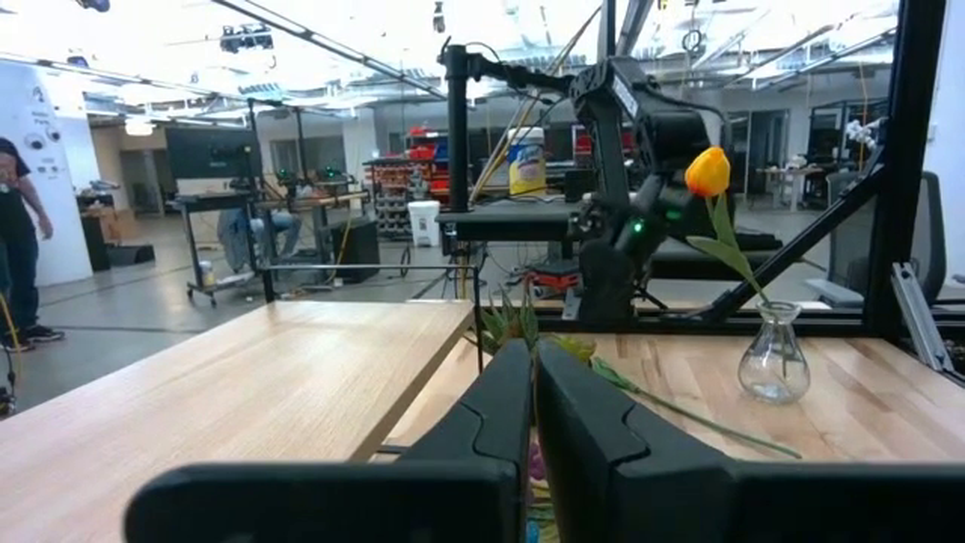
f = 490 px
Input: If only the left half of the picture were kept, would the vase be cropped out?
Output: yes
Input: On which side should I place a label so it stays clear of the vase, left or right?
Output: left
